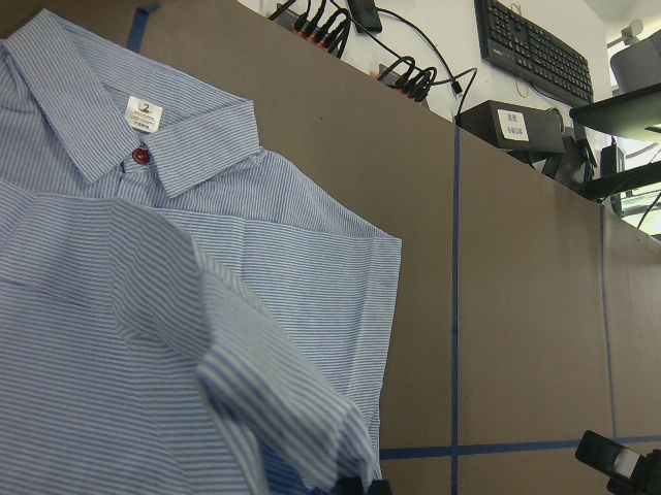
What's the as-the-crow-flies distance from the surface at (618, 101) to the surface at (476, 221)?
Around 34.0 cm.
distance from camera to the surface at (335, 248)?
Around 46.7 cm.
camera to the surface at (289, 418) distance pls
Around 15.9 cm.
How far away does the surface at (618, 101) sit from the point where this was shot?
Around 74.2 cm.
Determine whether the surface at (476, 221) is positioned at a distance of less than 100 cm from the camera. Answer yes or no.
Yes.
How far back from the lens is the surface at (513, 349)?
Around 63.0 cm.
